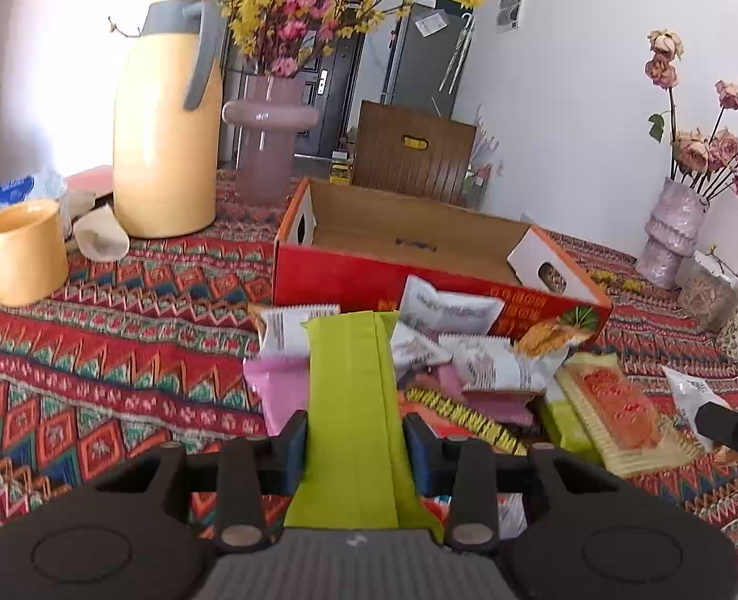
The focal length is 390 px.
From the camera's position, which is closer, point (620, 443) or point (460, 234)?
point (620, 443)

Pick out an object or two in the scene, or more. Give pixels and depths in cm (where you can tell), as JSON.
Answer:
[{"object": "mauve vase", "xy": [263, 141], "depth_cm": 53.1}, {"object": "yellow mug", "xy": [20, 257]}, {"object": "long lime-green snack packet", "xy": [353, 394], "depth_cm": 13.9}, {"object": "open red cardboard box", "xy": [345, 275], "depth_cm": 31.1}, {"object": "yellow thermos jug", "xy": [165, 131], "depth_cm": 36.2}]

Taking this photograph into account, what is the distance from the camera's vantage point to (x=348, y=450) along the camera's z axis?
0.388ft

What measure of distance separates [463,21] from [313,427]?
334.2 cm

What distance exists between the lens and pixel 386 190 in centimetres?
129.6

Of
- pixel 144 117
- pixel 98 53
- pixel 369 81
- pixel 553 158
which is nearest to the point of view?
pixel 144 117

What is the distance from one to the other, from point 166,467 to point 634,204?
129.9 centimetres

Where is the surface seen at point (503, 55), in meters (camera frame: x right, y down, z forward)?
(0.822, -1.499, 1.970)

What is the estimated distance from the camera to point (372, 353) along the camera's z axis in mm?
158

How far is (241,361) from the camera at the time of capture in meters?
0.274

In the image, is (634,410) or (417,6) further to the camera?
(417,6)

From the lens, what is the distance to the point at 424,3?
2419 millimetres

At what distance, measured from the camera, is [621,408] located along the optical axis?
0.808 ft

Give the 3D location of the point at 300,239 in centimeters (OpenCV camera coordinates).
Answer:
(-7.2, -6.4, 40.7)

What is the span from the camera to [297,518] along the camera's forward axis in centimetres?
9.8

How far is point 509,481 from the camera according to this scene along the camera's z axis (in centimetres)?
9.0

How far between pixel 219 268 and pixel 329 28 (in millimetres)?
360

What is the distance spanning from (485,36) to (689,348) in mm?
2655
